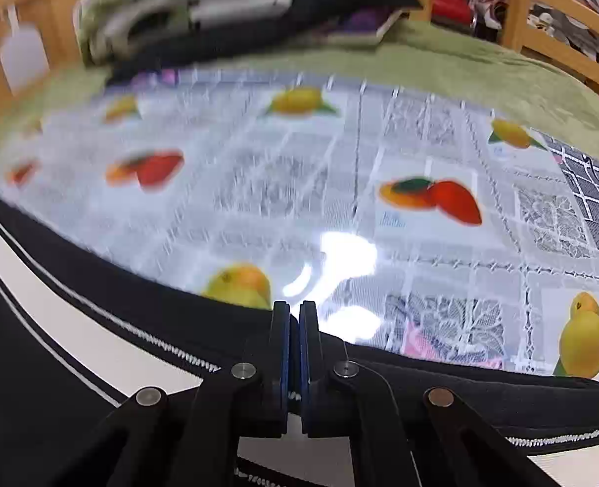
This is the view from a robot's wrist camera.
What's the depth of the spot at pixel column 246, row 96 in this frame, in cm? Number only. 32.5
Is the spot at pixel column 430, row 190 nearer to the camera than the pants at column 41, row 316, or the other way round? pants at column 41, row 316
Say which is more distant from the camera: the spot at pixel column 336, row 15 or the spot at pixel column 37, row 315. spot at pixel column 336, row 15
